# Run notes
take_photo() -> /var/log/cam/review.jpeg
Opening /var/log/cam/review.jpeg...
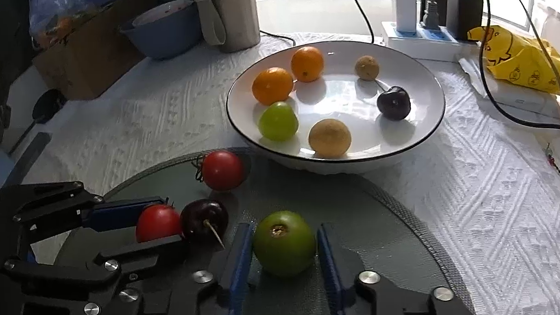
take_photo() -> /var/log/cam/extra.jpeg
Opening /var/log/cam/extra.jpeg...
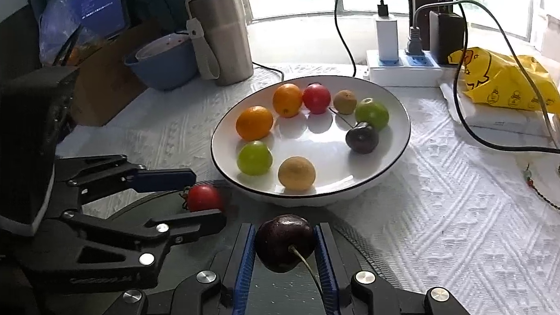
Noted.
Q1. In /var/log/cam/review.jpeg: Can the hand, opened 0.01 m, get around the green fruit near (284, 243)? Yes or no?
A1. No

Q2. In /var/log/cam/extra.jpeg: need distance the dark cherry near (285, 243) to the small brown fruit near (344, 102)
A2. Around 0.175 m

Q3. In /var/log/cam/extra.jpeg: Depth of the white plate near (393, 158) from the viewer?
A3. Around 0.164 m

